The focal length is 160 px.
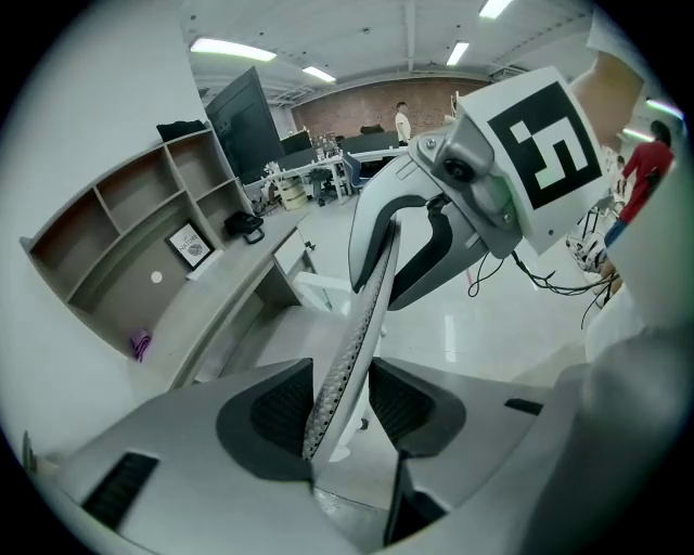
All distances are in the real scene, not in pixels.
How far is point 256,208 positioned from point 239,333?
3.752 ft

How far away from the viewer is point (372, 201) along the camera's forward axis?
10.9cm

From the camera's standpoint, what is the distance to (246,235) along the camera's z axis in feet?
2.378

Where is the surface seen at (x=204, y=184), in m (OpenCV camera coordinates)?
(-0.725, -0.482, 0.620)

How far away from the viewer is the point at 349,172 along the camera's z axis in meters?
1.842

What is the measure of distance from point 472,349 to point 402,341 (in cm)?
43.6

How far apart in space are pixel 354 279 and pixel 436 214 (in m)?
0.083

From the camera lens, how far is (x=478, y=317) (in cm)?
91.9

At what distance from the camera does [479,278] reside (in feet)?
3.714

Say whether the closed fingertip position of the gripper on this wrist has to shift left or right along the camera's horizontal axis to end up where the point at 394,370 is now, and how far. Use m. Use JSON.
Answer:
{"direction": "right", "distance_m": 0.022}

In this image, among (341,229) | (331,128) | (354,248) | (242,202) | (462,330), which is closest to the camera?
(354,248)

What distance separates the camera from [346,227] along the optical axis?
2127mm

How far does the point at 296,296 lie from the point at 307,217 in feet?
7.176

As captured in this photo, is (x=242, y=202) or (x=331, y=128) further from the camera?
(x=331, y=128)

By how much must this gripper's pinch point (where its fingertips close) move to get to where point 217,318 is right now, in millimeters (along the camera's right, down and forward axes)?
(-380, 64, 291)

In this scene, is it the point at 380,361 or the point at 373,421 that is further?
the point at 373,421

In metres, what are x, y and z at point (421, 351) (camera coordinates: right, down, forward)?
(0.453, 0.440, 0.878)

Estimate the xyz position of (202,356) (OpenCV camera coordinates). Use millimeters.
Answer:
(-423, 231, 366)

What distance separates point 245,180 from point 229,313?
3.718 meters

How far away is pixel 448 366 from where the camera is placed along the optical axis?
2.540ft

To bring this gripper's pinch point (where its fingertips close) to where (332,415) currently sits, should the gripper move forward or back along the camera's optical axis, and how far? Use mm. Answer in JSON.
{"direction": "back", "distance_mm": 27}

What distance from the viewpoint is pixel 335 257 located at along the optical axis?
1693mm

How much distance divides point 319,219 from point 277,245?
2032 millimetres

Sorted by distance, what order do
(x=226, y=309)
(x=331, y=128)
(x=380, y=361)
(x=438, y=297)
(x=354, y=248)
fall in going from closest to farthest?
(x=380, y=361) → (x=354, y=248) → (x=226, y=309) → (x=438, y=297) → (x=331, y=128)

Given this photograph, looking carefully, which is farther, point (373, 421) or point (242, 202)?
point (242, 202)

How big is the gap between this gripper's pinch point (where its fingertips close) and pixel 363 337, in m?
0.013

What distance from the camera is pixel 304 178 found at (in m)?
2.930
